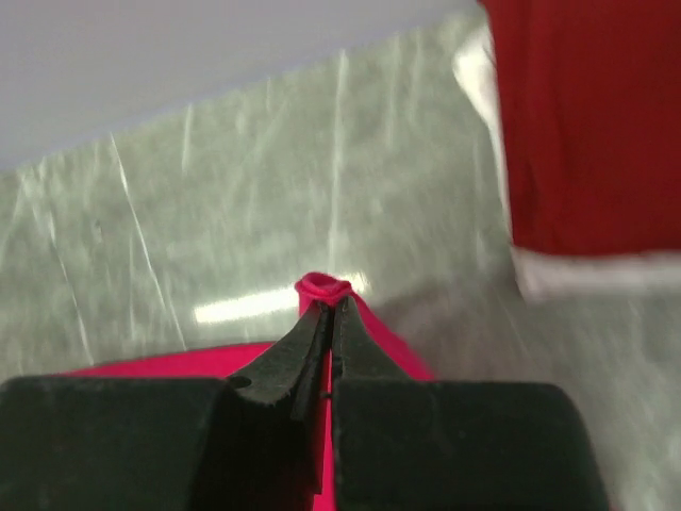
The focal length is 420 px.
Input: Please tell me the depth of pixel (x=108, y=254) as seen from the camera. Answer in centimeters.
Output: 40.5
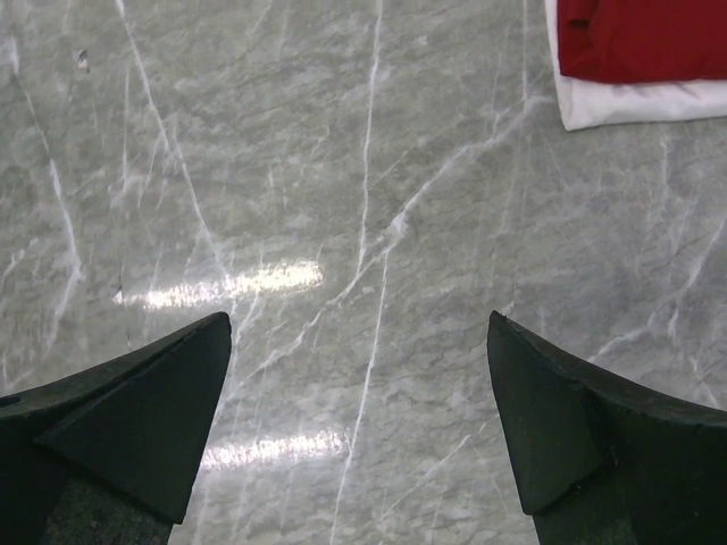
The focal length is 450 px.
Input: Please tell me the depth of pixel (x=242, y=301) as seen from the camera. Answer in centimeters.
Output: 35.2
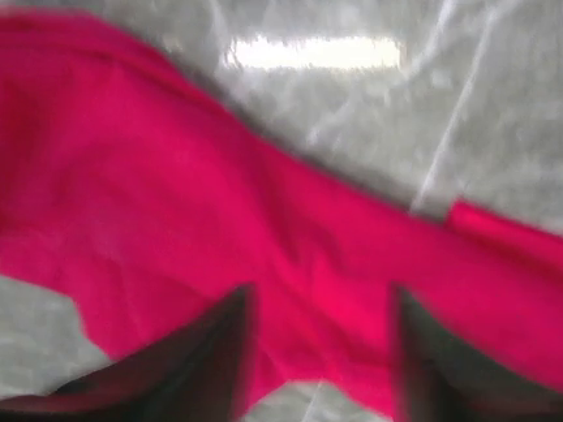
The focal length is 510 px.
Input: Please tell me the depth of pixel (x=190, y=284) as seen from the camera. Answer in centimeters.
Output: 27.0
